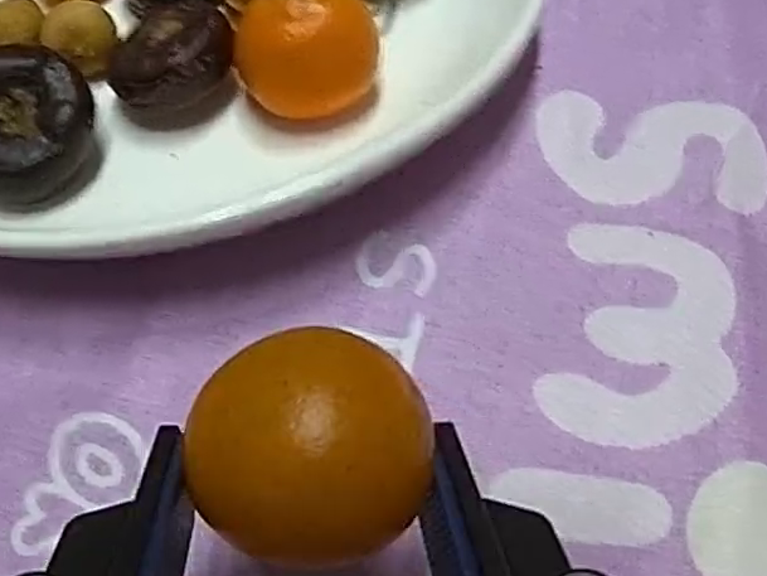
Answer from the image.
the orange at (311, 432) span across: 3.6 centimetres
the dark wrinkled fruit at (171, 57) / the white plate at (234, 172) distance: 3.7 centimetres
camera-to-orange at (311, 432) distance: 10.1 centimetres
